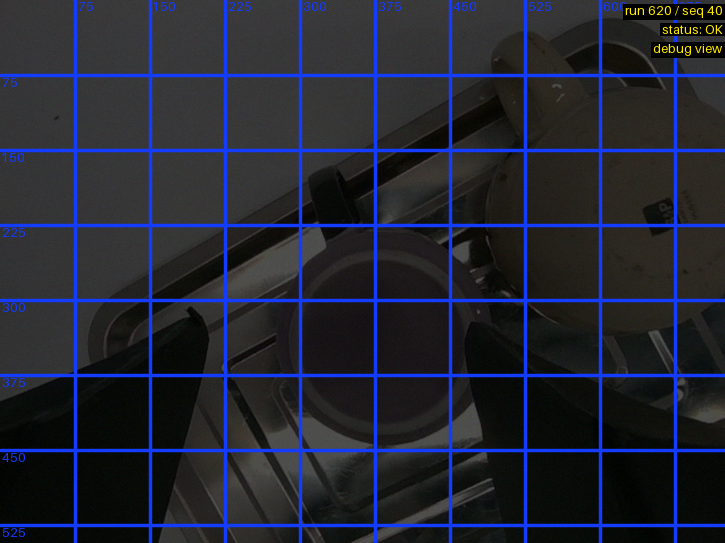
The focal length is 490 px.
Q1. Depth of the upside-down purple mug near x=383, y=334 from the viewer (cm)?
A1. 18.0 cm

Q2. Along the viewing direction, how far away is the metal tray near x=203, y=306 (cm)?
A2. 27.4 cm

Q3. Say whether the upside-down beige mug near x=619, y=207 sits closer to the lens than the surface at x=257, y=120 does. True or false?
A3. true

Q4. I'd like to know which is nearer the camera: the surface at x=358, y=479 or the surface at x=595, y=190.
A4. the surface at x=595, y=190

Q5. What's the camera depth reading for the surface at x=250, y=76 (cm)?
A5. 26.5 cm

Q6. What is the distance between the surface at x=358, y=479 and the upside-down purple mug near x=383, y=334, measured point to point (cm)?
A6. 13.4 cm

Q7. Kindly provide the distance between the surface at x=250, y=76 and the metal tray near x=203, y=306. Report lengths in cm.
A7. 13.0 cm

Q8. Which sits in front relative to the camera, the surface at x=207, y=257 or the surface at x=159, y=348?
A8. the surface at x=159, y=348

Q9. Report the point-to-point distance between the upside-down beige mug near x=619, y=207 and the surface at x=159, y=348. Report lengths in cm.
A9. 15.1 cm

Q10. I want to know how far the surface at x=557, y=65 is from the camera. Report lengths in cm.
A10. 19.0 cm

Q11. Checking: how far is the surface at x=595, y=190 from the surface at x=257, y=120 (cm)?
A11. 17.7 cm

